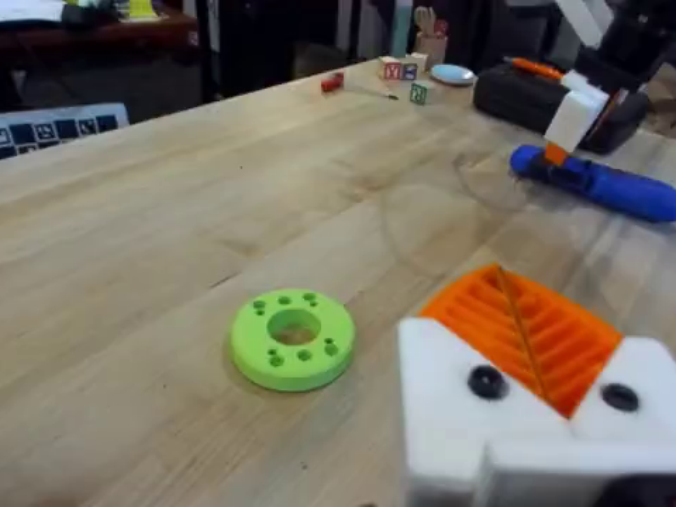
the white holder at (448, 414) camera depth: 0.106 metres
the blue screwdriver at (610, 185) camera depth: 0.576 metres
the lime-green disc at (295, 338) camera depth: 0.384 metres
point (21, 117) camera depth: 1.411 metres
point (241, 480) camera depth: 0.298 metres
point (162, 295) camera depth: 0.420 metres
